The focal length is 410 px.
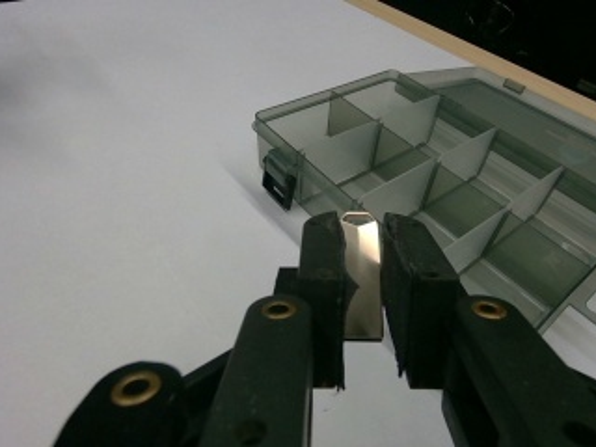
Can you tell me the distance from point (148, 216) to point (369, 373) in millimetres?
156

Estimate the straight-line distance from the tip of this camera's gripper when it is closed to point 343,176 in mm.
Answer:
163

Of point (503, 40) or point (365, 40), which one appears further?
point (503, 40)

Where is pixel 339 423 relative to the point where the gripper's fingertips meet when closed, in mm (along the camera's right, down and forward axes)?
(1, 78, 58)

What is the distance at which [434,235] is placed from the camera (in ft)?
0.79

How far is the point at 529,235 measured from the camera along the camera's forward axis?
20.1cm

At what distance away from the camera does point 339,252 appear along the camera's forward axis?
0.08 m

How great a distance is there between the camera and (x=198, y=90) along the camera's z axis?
0.35 metres

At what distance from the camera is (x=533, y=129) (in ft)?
1.07

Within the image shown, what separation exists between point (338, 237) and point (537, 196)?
0.20 metres

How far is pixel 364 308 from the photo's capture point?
0.282ft

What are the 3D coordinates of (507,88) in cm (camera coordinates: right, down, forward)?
(20.1, -13.0, 37.3)

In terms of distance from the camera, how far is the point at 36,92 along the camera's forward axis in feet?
1.11

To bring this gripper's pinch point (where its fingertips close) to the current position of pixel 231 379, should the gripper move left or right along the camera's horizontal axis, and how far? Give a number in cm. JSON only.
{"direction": "left", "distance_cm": 2.6}

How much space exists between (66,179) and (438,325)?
0.872 feet

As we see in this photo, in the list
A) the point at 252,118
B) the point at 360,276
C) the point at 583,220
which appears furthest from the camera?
the point at 252,118

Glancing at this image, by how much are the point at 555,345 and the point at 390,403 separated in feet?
0.31

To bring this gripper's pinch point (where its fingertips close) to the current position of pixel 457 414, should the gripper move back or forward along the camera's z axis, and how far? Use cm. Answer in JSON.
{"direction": "back", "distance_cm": 4.5}

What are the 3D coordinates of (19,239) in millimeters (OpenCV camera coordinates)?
(-153, 9, 233)

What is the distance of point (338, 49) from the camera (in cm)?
42.9

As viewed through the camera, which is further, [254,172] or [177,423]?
[254,172]

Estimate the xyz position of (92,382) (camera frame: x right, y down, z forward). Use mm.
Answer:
(-88, 68, 180)

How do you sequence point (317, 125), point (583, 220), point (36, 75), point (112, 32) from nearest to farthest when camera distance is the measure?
point (583, 220)
point (317, 125)
point (36, 75)
point (112, 32)

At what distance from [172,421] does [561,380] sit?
0.169 feet

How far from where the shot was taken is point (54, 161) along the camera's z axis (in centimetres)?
28.0

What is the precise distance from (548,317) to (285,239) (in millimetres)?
139
